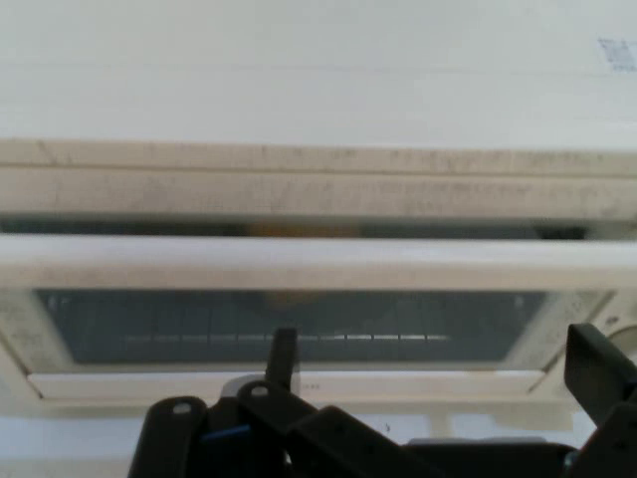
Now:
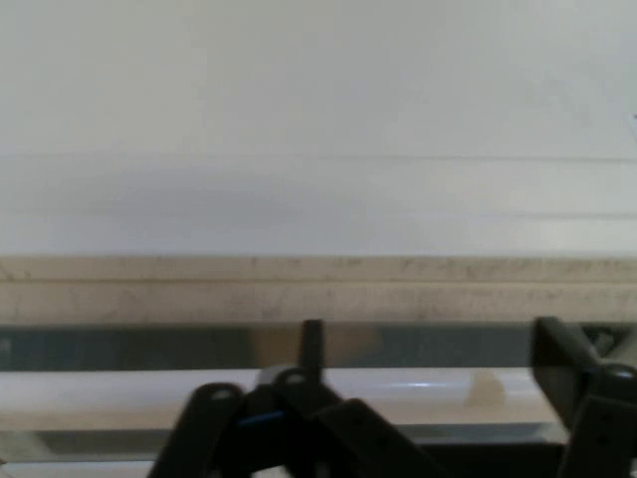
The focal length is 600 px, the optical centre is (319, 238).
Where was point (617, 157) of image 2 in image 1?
[582, 75]
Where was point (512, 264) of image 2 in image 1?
[486, 157]
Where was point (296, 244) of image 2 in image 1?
[299, 137]
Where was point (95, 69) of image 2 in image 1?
out of view
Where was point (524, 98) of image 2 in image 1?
[502, 27]
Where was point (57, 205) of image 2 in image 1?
[93, 103]
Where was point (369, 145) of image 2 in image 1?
[364, 63]
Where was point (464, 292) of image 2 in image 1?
[445, 185]
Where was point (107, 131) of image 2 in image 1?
[134, 48]
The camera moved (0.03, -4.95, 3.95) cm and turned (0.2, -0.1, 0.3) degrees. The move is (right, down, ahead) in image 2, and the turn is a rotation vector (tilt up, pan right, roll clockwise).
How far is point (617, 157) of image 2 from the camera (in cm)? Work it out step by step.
In image 1: (582, 75)
Lens distortion: small
Without the rotation = (582, 75) rotated by (-0.2, 0.1, -0.3) degrees = (582, 76)
Disparity in y = 76 - 157 = -81 px
Pixels from centre = 76 - 238 = -162 px
Depth = (focal length * move down - pixels from centre * move ahead) / disparity = (600 * (-4.95) - (-162) * 3.95) / (-81) = (-2970 - (-639.9)) / (-81) = -2330.1 / (-81) = 28.8 cm
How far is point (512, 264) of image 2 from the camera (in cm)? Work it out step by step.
In image 1: (486, 157)
Lens distortion: small
Without the rotation = (486, 157) rotated by (-0.2, 0.1, -0.3) degrees = (487, 158)
Disparity in y = 158 - 264 = -106 px
Pixels from centre = 158 - 238 = -80 px
Depth = (focal length * move down - pixels from centre * move ahead) / disparity = (600 * (-4.95) - (-80) * 3.95) / (-106) = (-2970 - (-316)) / (-106) = -2654 / (-106) = 25.0 cm
